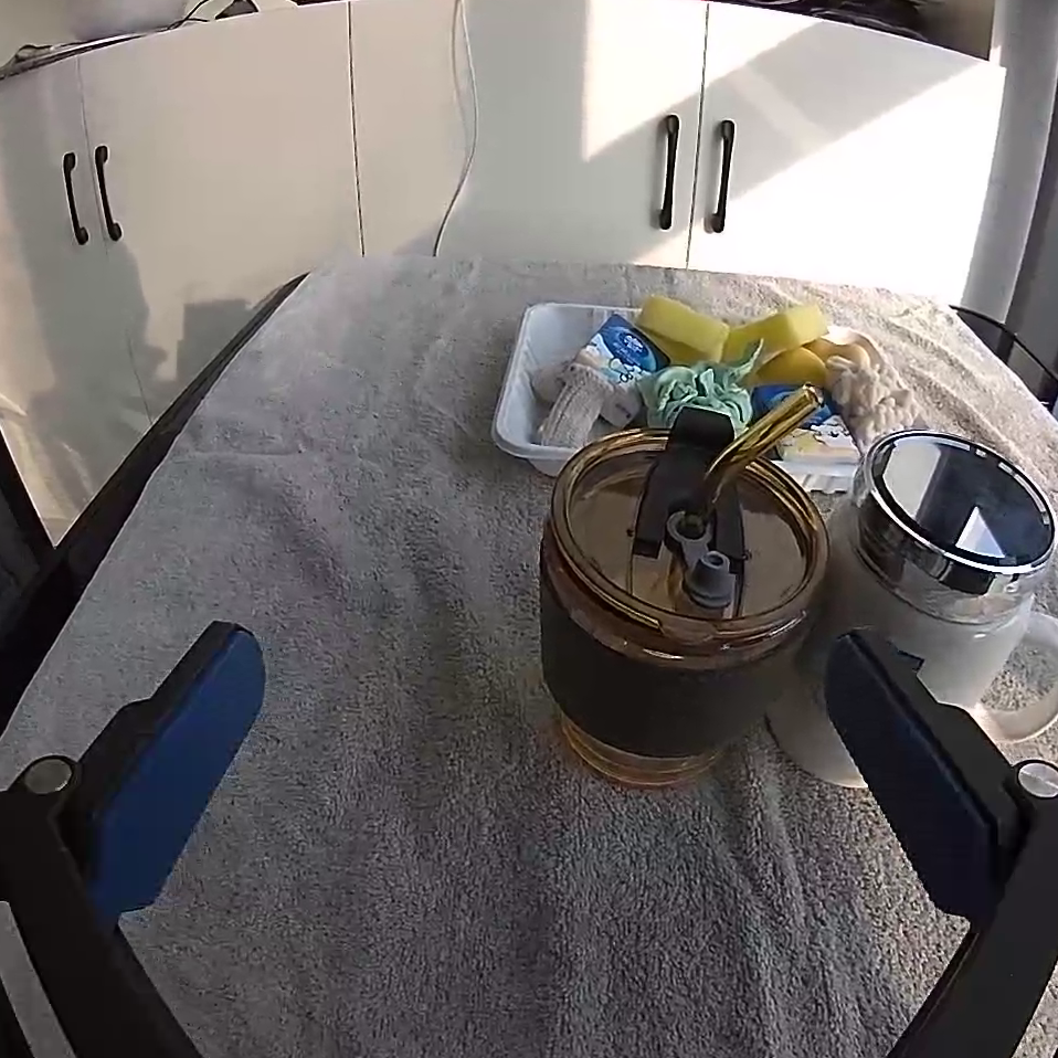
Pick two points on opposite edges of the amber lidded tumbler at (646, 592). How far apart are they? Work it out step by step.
Real size: about 8.3 cm
Endpoints: (540, 600), (823, 580)
Size in pixels = sqrt((823 - 540)^2 + (600 - 580)^2) = 284 px
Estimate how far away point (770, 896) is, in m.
0.19
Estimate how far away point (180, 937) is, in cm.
16.5
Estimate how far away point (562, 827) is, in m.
0.22
